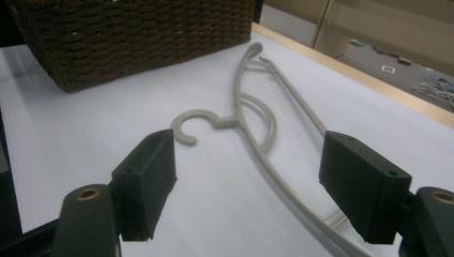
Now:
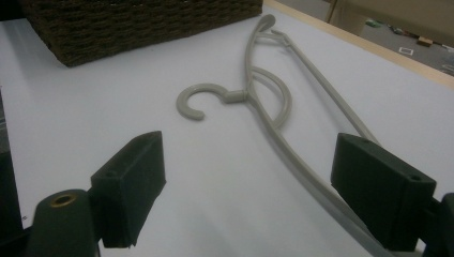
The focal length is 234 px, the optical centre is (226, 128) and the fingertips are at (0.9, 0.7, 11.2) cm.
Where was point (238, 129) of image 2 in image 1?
[228, 153]
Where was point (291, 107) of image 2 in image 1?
[277, 132]
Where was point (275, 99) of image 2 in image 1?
[262, 124]
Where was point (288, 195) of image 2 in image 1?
[273, 216]
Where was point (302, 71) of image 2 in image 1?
[287, 96]
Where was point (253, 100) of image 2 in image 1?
[241, 125]
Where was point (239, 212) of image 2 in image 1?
[229, 232]
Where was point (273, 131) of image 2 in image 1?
[260, 156]
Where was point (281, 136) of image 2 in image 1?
[267, 160]
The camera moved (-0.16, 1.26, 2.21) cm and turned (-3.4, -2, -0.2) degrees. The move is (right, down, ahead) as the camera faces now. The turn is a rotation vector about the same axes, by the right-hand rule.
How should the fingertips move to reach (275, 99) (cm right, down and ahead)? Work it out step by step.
In image 1: (262, 124)
Lens distortion: small
Without the rotation = (262, 124) rotated by (3.4, 2, 0.2) degrees = (271, 110)
Parallax in y = 110 - 99 = 11 px
Pixels from centre = 110 - 128 = -18 px
Depth = (focal length × move down - pixels from centre × move ahead) / parallax = (234 × 1.26 - (-18) × 2.21) / 11 = (294.84 - (-39.78)) / 11 = 334.62 / 11 = 30.4 cm
Right of the camera = (x - centre x) × depth / focal length = (275 - 226) × 30.4 / 234 = 6.4 cm
Down from the camera = (y - centre y) × depth / focal length = (99 - 128) × 30.4 / 234 = -3.8 cm
Offset = (right, down, depth) - fingertips = (6.4, -3.8, 30.4) - (0.9, 0.7, 11.2) = (5.5, -4.5, 19.2) cm
Between the fingers? no
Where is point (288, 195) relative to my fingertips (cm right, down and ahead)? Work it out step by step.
In image 1: (273, 216)
Lens distortion: small
Without the rotation = (273, 216) rotated by (3.4, 2, 0.2) degrees = (280, 201)
Parallax in x = 280 - 288 = -8 px, too small to triangulate
Depth ≈ 20.3 cm
Right of the camera = (x - centre x) × depth / focal length = (288 - 226) × 20.3 / 234 = 5.4 cm
Down from the camera = (y - centre y) × depth / focal length = (195 - 128) × 20.3 / 234 = 5.8 cm
Offset = (right, down, depth) - fingertips = (5.4, 5.8, 20.3) - (0.9, 0.7, 11.2) = (4.5, 5.1, 9.1) cm
Between the fingers? no
